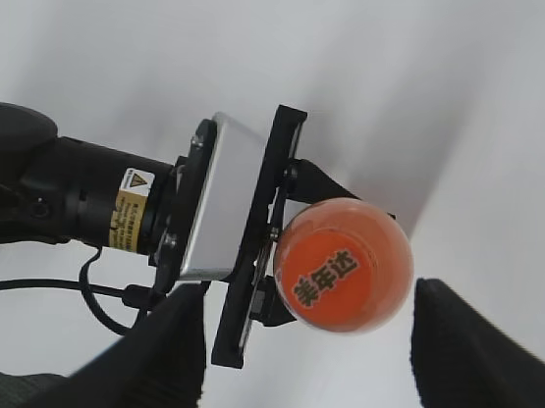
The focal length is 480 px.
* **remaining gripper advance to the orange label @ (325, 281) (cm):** 2.8
